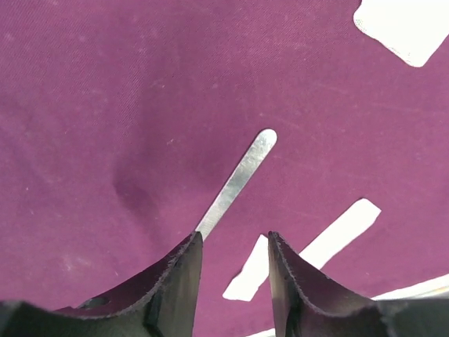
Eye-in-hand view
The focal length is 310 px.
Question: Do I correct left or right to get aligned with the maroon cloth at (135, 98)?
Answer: left

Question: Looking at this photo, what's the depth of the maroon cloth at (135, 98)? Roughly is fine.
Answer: 15 centimetres

